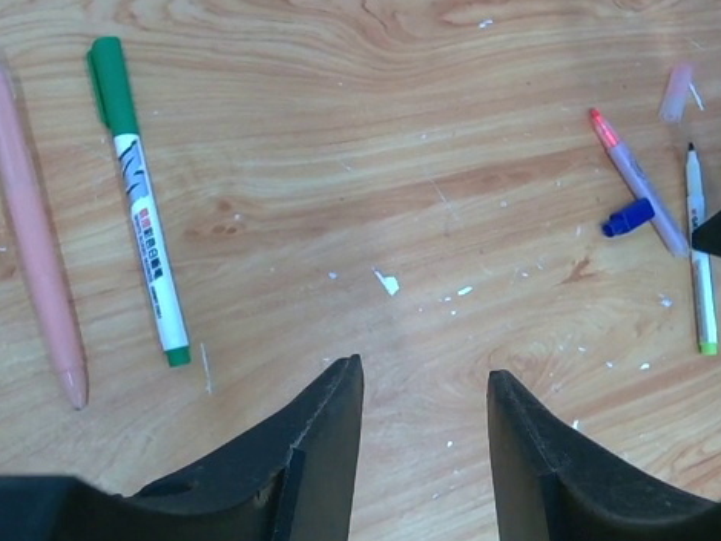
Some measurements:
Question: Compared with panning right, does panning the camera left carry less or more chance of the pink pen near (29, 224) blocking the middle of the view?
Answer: more

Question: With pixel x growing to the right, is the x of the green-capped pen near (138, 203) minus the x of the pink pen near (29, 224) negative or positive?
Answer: positive

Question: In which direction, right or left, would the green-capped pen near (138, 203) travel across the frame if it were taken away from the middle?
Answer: left

